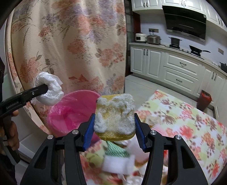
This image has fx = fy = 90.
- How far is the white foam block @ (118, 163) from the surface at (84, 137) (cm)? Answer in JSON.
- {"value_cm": 18.2}
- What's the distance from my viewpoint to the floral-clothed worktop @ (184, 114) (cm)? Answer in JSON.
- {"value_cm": 31.3}
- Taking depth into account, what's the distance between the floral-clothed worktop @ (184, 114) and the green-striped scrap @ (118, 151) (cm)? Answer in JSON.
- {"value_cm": 35.3}
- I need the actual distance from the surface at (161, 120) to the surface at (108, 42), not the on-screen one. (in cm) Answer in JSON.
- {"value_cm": 47.7}
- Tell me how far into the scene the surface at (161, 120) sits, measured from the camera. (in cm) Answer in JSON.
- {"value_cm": 31.5}
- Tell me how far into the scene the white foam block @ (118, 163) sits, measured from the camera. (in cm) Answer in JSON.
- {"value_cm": 17.8}
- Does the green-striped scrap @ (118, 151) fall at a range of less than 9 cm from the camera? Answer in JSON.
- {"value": false}
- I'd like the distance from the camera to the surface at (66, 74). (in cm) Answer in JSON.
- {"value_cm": 35.8}
